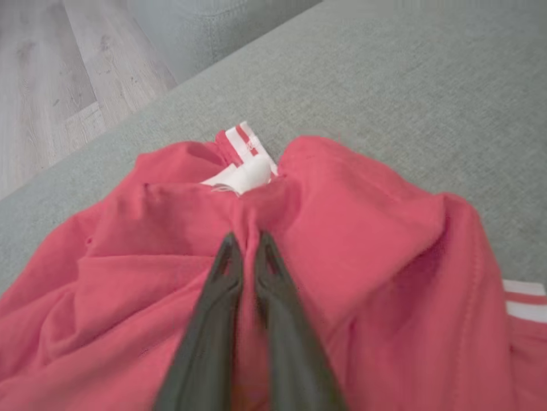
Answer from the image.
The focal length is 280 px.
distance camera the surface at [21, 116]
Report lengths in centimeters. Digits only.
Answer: 94.3
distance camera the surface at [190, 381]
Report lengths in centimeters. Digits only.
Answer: 5.4
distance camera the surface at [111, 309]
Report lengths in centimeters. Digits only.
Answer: 9.3
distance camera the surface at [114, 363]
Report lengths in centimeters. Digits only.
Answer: 8.4
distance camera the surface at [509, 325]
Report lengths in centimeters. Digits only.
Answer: 10.1
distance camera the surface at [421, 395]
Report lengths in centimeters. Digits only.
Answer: 8.5
